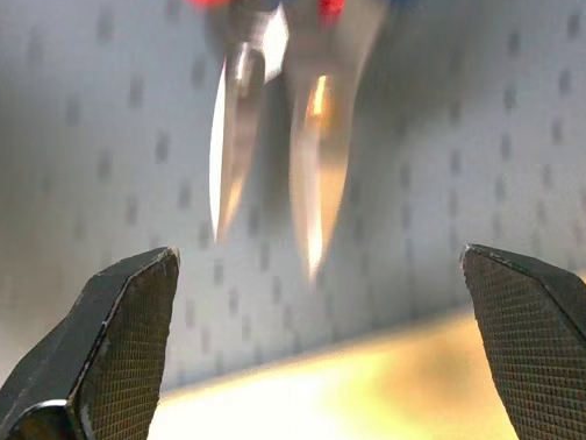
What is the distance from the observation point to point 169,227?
0.214 meters

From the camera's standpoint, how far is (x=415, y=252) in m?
0.256

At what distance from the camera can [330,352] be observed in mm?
279

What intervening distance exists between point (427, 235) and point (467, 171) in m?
0.041

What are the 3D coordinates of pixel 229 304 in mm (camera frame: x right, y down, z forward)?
(-36, 48, 261)

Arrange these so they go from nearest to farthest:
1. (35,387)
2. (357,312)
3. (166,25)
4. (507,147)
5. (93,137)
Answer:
(35,387) < (166,25) < (93,137) < (507,147) < (357,312)

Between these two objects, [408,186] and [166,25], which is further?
[408,186]

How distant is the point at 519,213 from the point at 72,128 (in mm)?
225

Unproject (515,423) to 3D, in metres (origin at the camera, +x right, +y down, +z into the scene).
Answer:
(0.041, 0.037, 0.085)

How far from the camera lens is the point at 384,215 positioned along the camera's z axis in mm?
237

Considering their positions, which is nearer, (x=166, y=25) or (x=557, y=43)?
(x=166, y=25)

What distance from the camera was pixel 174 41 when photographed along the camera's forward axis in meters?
0.161

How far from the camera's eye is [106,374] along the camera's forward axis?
64 mm

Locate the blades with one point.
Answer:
(313, 162)

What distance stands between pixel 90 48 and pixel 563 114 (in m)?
0.208

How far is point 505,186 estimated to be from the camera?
0.238 meters

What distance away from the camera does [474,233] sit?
253 millimetres

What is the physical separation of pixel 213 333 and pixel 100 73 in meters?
0.163
